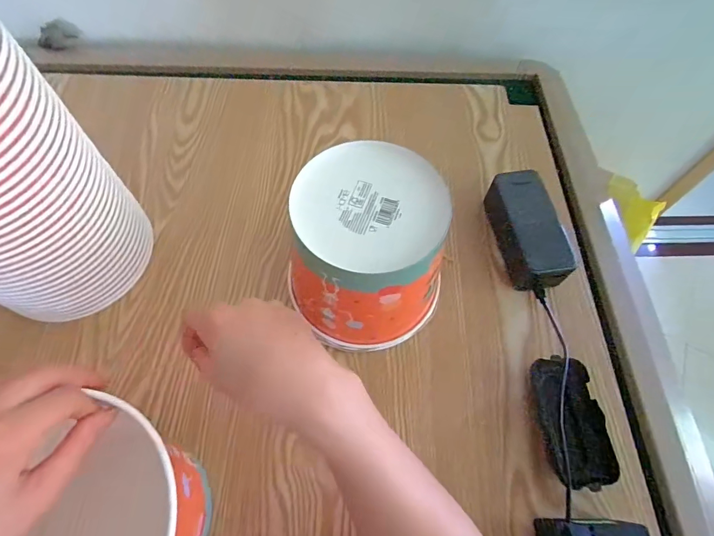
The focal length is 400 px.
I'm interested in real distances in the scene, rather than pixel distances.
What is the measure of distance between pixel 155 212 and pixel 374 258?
309 mm

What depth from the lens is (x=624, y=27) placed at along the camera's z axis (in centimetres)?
115.2

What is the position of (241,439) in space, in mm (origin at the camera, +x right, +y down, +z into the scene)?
(-107, 158, 369)

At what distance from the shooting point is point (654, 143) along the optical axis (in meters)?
1.02

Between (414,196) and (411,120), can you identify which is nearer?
(414,196)

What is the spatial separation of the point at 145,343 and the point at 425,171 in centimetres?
32.4

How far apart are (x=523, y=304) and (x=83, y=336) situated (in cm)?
46.1

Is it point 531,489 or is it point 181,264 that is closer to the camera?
point 531,489

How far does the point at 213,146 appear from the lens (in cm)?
52.4

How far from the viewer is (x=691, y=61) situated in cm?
99.6

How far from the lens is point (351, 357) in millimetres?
401

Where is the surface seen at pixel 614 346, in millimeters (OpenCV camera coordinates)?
(279, 85, 434)

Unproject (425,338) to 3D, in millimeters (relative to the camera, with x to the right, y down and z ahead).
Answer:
(72, 73, 417)

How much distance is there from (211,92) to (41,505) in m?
0.51

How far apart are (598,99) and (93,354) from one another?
1.40 metres

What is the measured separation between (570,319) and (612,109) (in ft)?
3.35

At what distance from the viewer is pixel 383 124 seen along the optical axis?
1.824 feet

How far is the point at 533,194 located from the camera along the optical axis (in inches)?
17.26

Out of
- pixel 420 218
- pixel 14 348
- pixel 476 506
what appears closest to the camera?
pixel 420 218

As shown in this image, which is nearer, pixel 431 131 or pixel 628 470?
pixel 628 470

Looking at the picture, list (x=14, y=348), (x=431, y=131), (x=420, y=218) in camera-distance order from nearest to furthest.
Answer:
(x=420, y=218), (x=14, y=348), (x=431, y=131)

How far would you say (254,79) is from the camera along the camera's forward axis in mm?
588

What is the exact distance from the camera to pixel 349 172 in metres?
0.34
